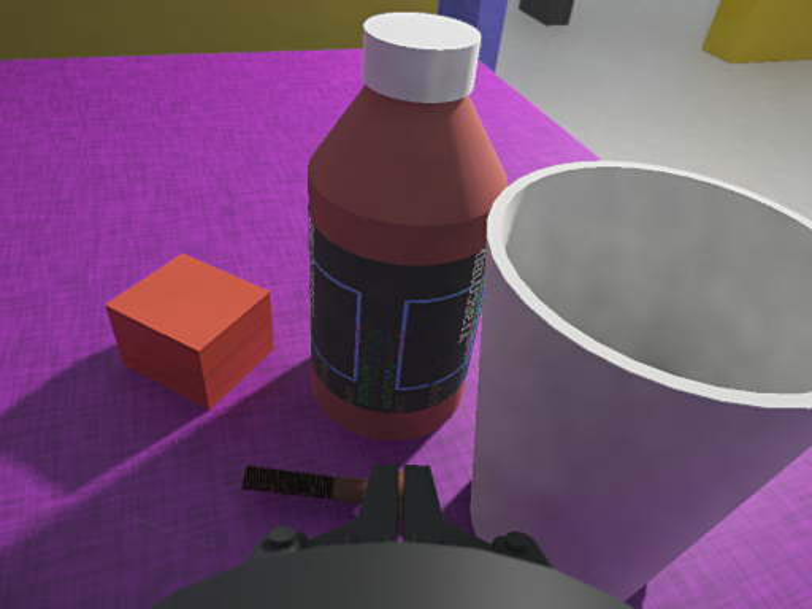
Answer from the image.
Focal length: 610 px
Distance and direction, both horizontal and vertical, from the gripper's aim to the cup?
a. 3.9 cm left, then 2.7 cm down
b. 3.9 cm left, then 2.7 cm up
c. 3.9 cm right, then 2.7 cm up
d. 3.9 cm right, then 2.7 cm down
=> c
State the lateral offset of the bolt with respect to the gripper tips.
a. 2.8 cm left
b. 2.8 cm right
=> a
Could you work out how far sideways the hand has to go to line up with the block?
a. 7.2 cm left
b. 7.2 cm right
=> a
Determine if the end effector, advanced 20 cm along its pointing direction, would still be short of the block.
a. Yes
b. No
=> b
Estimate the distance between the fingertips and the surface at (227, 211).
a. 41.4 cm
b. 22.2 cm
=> b
